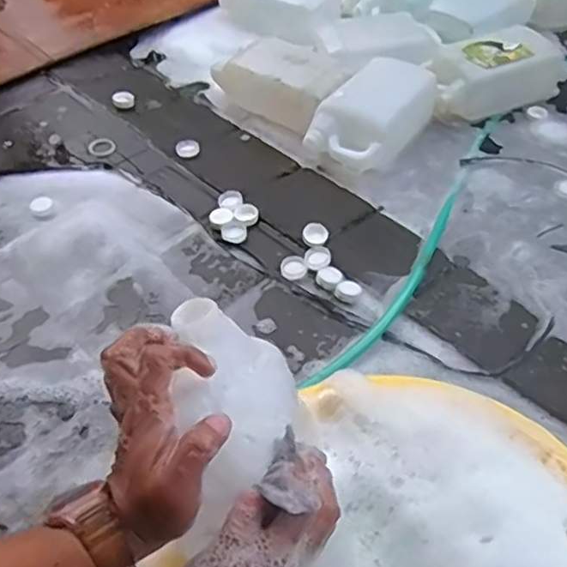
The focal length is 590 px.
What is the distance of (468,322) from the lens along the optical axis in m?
0.965

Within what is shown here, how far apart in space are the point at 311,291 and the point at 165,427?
2.182ft

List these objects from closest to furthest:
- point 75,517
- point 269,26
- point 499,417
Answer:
point 75,517
point 499,417
point 269,26

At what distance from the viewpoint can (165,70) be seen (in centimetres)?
163.1

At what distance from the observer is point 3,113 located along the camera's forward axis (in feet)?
4.753

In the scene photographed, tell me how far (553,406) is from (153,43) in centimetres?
143.0

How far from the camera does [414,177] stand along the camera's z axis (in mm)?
1264

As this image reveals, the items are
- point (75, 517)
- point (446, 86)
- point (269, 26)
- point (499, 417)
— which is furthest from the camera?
point (269, 26)

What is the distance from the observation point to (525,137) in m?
1.367

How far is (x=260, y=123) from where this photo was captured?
56.27 inches

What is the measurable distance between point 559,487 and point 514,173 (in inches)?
33.05

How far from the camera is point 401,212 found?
1.199 m

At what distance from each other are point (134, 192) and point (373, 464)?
0.805 meters

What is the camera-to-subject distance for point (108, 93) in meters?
1.504

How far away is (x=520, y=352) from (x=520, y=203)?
41.2 cm

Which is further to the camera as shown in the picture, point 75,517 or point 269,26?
point 269,26

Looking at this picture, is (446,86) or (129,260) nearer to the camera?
(129,260)

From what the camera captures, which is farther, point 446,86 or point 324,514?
point 446,86

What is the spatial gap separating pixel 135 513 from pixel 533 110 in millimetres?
1394

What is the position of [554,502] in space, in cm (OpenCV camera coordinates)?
(28.4, 22.9, 58.9)

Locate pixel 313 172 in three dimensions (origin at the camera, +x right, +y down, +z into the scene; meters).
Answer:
(0.067, -0.239, 1.301)

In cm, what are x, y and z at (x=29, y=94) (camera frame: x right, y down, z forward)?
(-60.4, -44.9, 149.4)

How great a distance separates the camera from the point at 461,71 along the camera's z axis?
1395 millimetres
